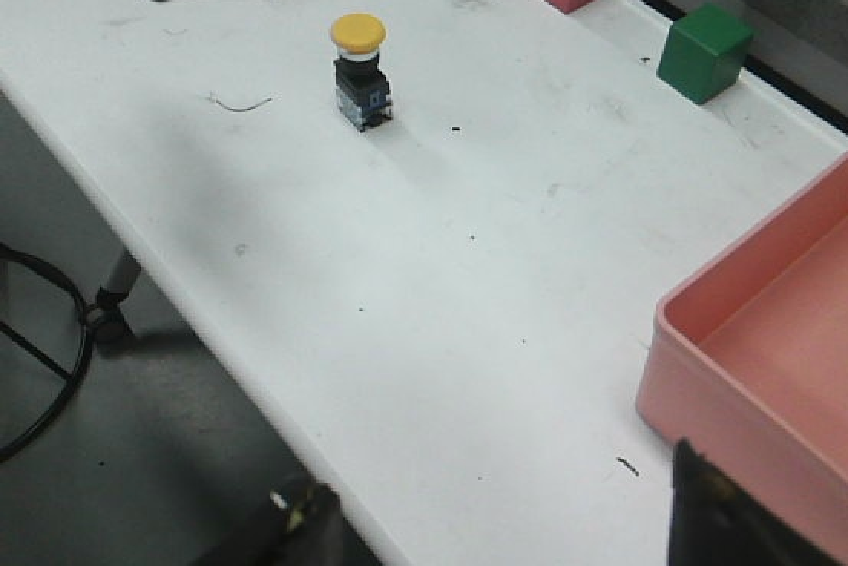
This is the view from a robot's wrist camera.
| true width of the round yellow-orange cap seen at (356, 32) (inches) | 1.4 |
